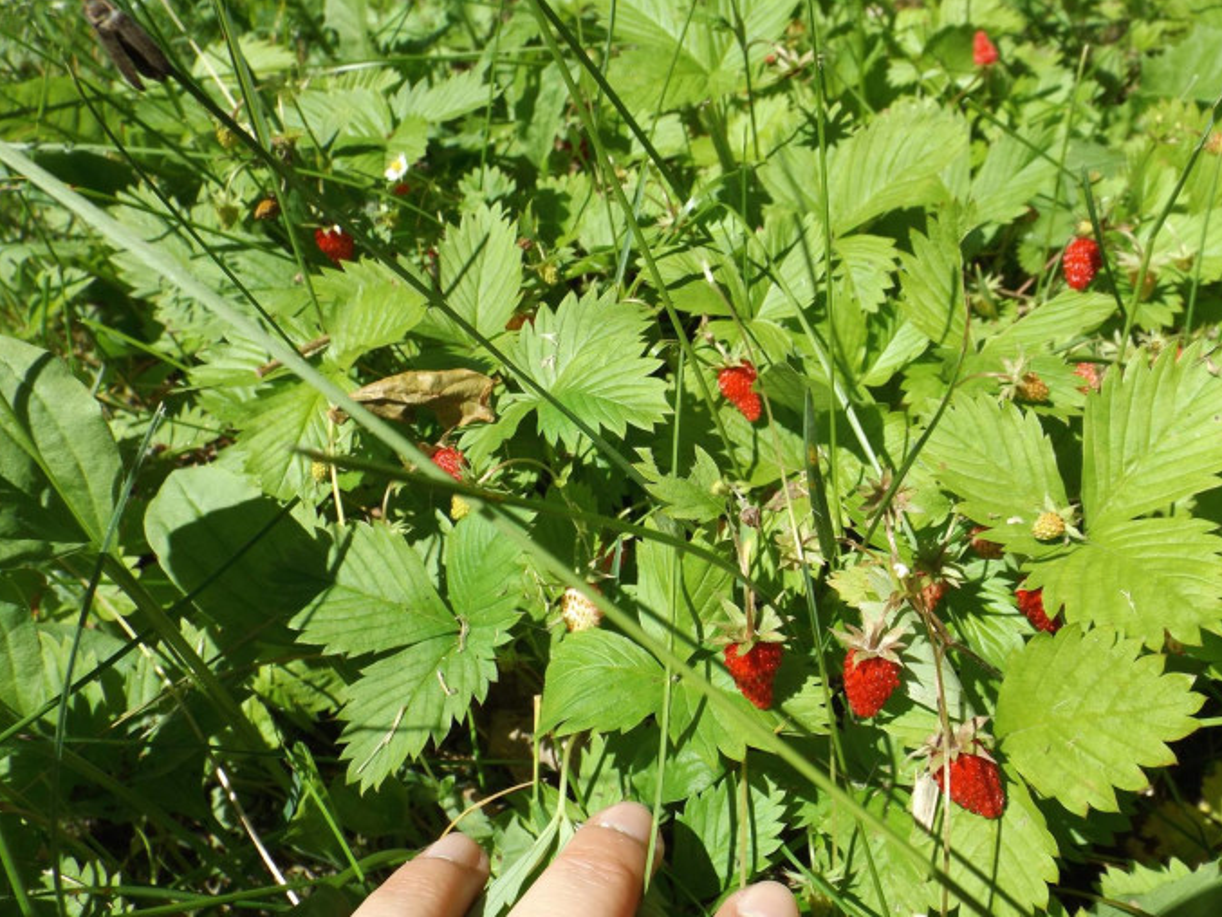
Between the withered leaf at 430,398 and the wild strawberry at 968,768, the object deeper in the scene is the withered leaf.
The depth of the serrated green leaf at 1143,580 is 19.2 cm.
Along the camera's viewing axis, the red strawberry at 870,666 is 18.6 cm out.
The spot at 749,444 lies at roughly 23.7 cm from the camera.
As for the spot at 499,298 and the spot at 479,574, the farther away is the spot at 499,298.
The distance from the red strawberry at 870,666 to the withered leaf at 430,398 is 11.3 cm.
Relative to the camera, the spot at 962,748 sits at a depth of 18.8 cm.
